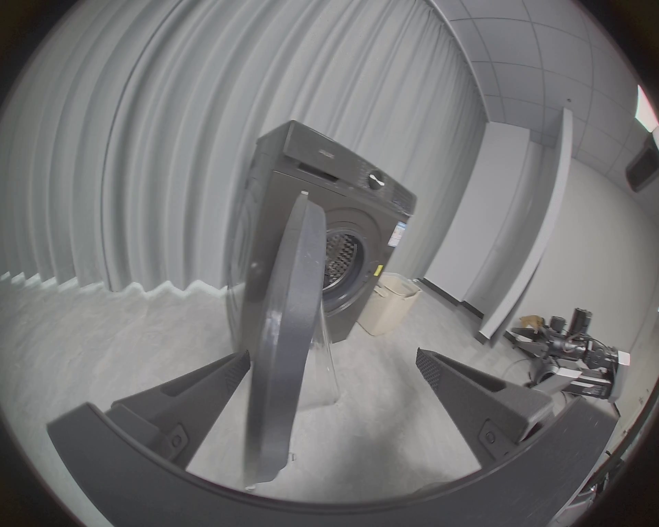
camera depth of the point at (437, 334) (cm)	138
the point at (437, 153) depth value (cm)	140
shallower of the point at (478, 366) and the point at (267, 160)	point at (267, 160)
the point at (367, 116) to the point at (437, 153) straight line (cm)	100
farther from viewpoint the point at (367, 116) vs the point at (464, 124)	point at (464, 124)
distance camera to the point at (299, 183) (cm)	41
